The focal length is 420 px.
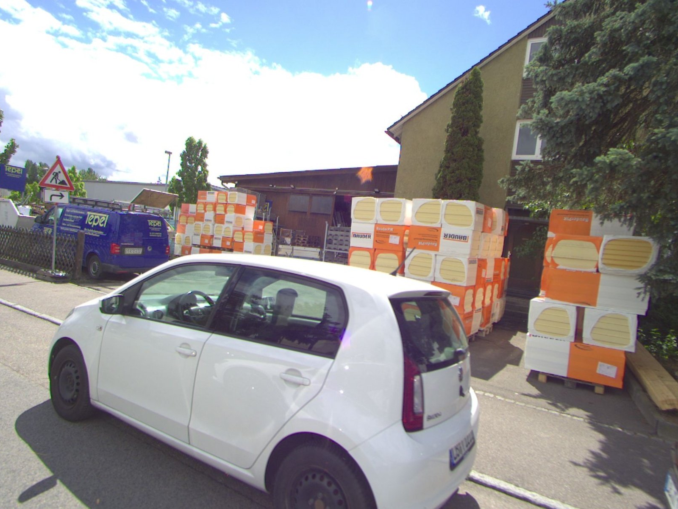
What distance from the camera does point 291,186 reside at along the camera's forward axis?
968 inches

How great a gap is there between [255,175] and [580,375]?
2299cm

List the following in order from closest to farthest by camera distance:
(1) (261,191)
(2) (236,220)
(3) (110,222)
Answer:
(3) (110,222)
(2) (236,220)
(1) (261,191)

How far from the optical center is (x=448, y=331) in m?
3.13

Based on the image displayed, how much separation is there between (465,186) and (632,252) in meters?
7.66

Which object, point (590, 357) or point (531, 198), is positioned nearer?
point (590, 357)

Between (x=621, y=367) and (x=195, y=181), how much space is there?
125 ft

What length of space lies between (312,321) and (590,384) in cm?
421

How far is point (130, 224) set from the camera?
1145 centimetres

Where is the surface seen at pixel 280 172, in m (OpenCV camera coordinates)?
(-3.53, -4.72, 25.12)

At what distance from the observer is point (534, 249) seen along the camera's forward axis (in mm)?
11085

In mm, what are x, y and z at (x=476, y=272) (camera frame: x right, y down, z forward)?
(2536, 325, 7701)

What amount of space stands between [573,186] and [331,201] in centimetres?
1689

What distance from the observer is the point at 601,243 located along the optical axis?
5785 millimetres

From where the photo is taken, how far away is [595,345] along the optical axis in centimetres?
565

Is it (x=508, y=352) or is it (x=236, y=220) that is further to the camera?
(x=236, y=220)

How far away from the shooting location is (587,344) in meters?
5.74

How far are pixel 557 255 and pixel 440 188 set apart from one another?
7.50 m

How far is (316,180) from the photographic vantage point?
947 inches

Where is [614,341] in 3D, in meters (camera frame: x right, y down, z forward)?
(3.69, 1.12, 5.59)

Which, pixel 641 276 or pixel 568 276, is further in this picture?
pixel 568 276

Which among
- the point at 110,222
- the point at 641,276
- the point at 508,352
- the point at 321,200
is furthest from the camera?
the point at 321,200

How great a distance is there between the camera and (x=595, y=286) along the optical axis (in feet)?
18.7
